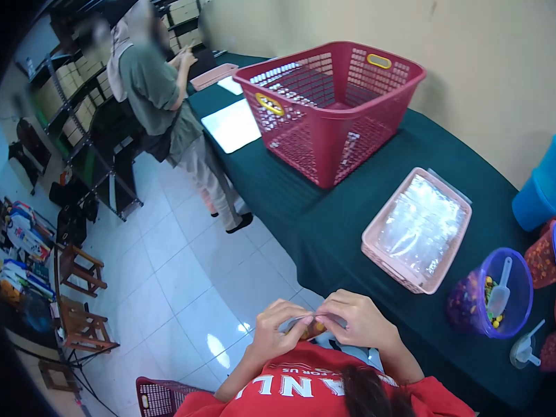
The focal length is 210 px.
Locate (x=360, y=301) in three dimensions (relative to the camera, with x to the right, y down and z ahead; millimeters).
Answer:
(103, 121, 241)

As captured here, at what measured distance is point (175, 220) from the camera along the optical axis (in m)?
1.63

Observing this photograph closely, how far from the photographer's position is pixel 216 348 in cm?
113.4

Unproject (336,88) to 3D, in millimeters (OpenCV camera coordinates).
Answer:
(248, -536, 813)

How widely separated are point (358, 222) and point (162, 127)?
0.77m

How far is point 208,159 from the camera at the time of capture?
3.250 ft

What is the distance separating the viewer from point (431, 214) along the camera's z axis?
0.46m

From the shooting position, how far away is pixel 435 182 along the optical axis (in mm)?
500

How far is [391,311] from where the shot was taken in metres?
0.43

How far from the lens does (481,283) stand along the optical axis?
252mm

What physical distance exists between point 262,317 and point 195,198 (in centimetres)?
160.9

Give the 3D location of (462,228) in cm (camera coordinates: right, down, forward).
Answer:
(49.8, 6.1, 41.7)

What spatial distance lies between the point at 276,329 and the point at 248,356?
0.252ft

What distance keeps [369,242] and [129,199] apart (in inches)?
81.92

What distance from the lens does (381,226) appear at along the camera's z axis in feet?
1.68

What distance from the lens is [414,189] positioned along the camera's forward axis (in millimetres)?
506
